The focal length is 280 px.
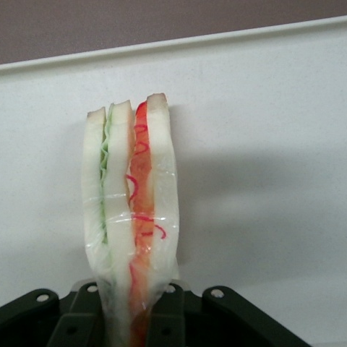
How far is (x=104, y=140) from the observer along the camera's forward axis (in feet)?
0.426

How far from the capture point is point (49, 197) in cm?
20.8

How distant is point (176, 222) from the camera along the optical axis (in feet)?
0.384

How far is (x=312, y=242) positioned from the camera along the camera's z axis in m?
0.222

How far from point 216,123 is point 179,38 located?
6.3cm

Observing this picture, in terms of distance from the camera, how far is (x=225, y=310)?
102 millimetres

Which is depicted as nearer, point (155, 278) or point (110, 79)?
point (155, 278)

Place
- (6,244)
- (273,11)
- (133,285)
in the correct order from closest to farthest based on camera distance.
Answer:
(133,285)
(273,11)
(6,244)

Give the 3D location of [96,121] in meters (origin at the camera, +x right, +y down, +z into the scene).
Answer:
(-0.038, -0.026, 0.137)

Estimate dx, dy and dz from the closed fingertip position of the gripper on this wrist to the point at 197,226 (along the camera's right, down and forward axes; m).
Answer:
(0.041, -0.015, 0.054)

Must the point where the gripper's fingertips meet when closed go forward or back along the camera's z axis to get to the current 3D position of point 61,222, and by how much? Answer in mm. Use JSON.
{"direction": "forward", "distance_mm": 50}

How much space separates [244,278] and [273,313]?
4.1 centimetres

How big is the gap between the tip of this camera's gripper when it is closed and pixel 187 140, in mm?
95

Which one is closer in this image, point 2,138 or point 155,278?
point 155,278

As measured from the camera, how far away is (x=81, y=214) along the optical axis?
0.693 ft

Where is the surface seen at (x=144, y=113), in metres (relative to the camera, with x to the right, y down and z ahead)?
(-0.014, -0.029, 0.136)

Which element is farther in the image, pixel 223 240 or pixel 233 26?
pixel 223 240

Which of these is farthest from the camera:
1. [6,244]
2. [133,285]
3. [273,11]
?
[6,244]

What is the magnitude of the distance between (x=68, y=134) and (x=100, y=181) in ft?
0.312

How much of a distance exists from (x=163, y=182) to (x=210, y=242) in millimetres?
115

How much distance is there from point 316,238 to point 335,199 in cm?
3.3

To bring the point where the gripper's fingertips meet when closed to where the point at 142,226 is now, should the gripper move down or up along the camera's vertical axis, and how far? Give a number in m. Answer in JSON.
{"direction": "up", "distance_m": 0.033}

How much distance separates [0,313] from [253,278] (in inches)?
7.18

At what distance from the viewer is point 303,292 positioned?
229 mm

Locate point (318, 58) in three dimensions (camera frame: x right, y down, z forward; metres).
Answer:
(0.098, -0.078, 0.198)

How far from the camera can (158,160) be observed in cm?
12.4

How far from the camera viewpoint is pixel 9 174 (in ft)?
0.667
